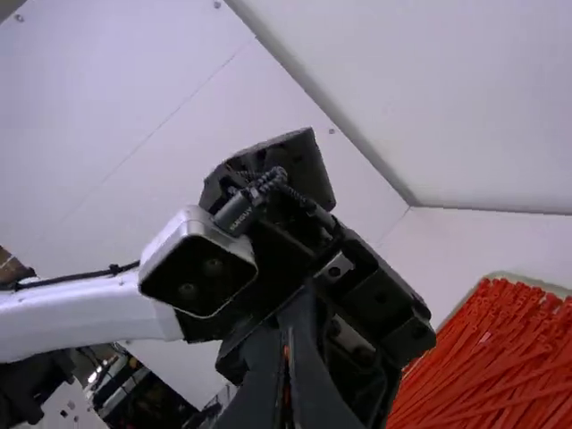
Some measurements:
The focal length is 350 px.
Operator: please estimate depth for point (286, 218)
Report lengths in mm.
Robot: I'd estimate 231 mm.
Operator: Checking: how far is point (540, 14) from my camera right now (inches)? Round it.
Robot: The depth is 15 in.
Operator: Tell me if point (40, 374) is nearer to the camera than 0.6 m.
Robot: yes
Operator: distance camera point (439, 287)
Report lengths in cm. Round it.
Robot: Looks like 64 cm.
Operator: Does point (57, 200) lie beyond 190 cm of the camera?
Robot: no
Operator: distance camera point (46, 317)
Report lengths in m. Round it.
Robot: About 0.28 m.
